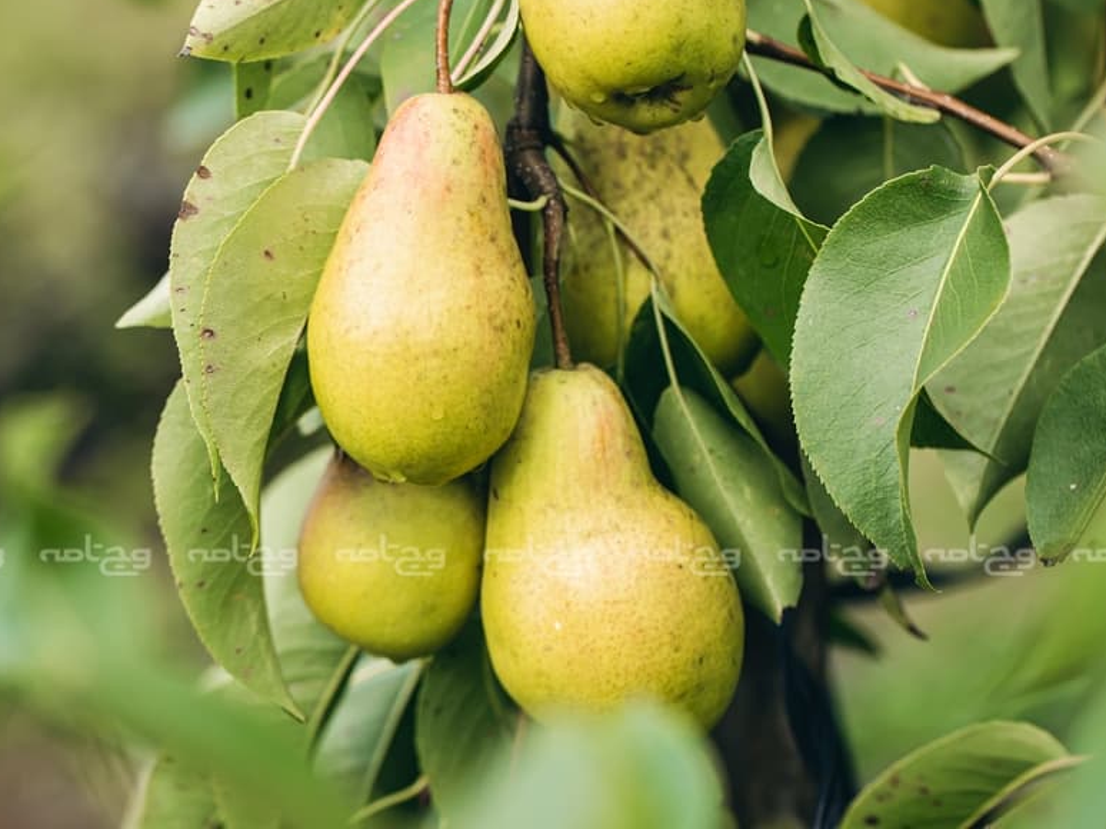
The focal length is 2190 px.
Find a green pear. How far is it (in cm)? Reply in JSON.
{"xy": [425, 302], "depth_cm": 58.4}
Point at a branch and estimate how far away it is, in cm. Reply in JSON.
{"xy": [915, 96], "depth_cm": 66.6}
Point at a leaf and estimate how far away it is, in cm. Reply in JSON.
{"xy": [890, 336], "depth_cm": 56.8}
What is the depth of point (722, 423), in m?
0.652
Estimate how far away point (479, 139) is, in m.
0.620
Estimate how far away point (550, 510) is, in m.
0.626
